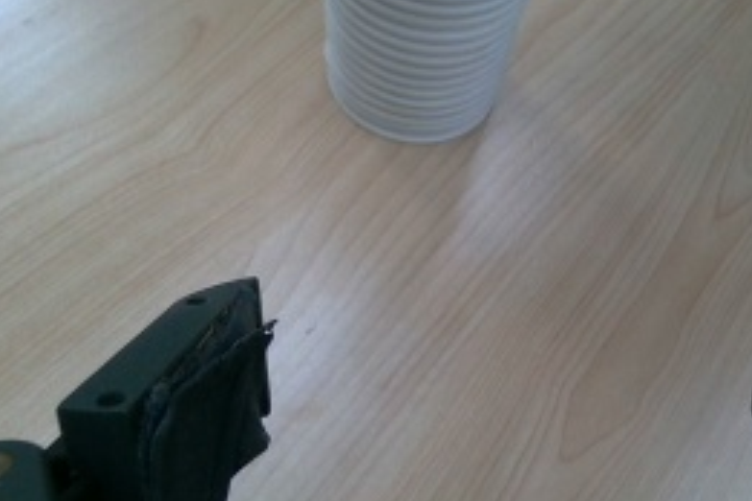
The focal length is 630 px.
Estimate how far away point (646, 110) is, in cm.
28.1
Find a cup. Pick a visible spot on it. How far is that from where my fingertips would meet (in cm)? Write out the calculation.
Where the fingertips would meet: at (502, 347), depth ≈ 11.4 cm
Cup: at (422, 12), depth ≈ 19.6 cm
Forward = object depth - fingertip depth = 19.6 - 11.4 = 8.2 cm
Right of the fingertips ≈ -1.8 cm
Down from the fingertips ≈ -10.0 cm
Distance = sqrt(forward^2 + right^2 + down^2) = sqrt(8.2^2 + (-1.8)^2 + (-10.0)^2) = 13.1 cm
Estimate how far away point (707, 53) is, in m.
0.30
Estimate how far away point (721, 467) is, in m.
0.22
